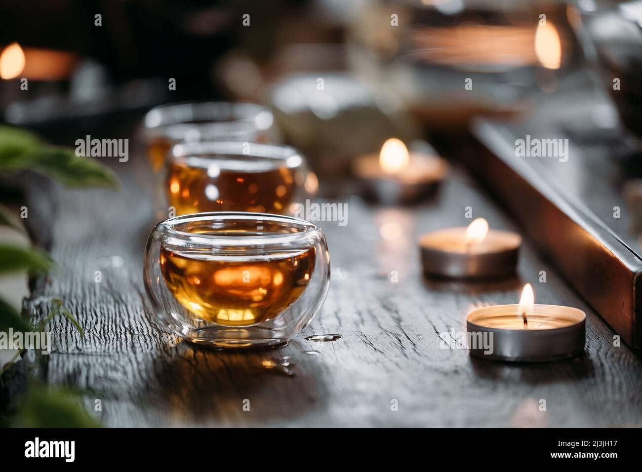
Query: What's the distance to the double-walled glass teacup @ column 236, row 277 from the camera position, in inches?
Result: 17.2 inches
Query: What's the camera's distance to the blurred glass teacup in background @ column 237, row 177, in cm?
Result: 54.5 centimeters
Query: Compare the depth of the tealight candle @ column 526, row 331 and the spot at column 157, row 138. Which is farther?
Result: The spot at column 157, row 138
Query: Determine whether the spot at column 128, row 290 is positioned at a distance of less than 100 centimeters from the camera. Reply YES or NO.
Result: YES
